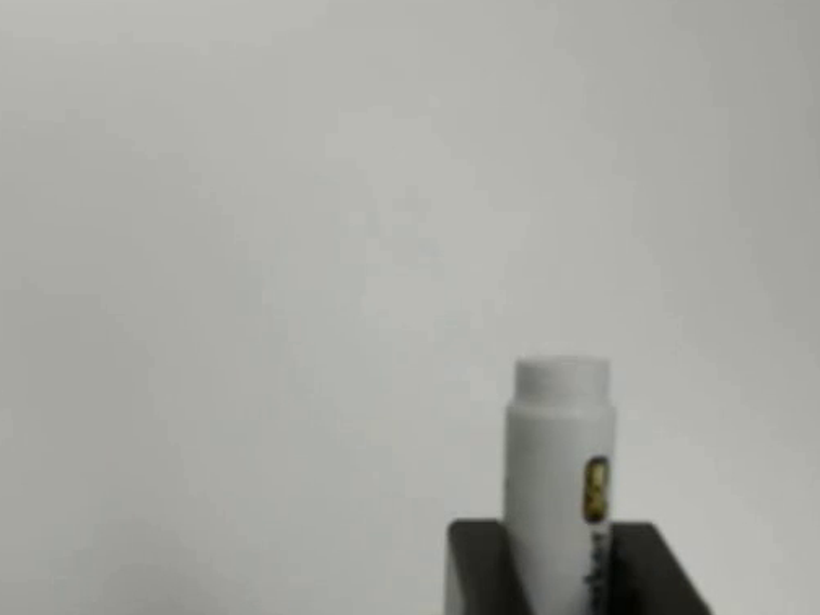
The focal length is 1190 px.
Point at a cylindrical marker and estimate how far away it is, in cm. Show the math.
Location: (560, 412)
Edge pixels: (510, 542), (609, 545)
Span in the image = sqrt((609 - 510)**2 + (545 - 542)**2) = 99 px
Physical span ~ 1.3 cm
Distance = focal length * physical span / span in the image = 1190 * 1.3 / 99 = 15.6 cm
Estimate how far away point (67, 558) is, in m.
0.328
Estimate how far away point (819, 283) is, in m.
0.370
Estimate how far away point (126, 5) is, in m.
0.337
